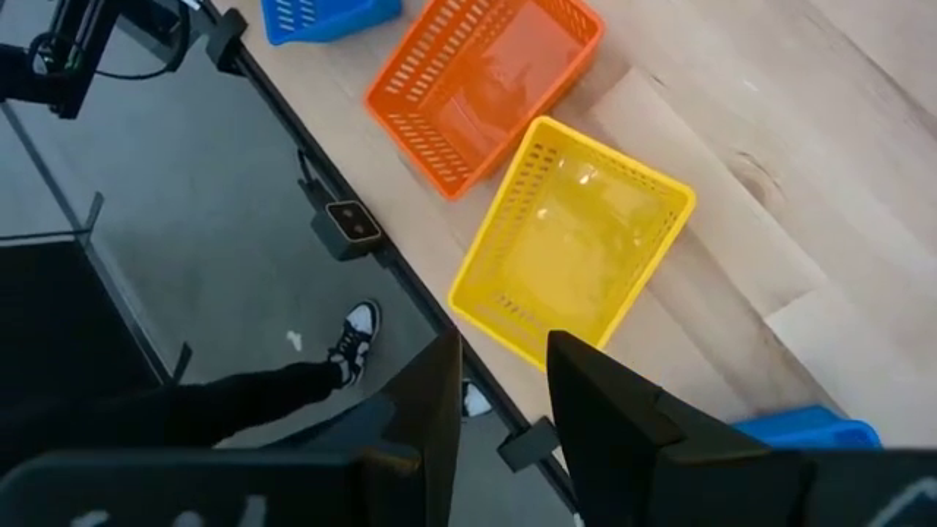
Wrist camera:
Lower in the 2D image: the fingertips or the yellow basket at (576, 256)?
the fingertips

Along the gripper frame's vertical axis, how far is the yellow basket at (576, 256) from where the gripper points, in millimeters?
down by 67 millimeters

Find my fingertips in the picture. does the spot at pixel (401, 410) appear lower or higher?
lower

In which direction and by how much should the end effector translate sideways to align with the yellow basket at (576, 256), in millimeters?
right by 75 millimeters

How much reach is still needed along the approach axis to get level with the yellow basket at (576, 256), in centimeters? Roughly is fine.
approximately 25 centimeters

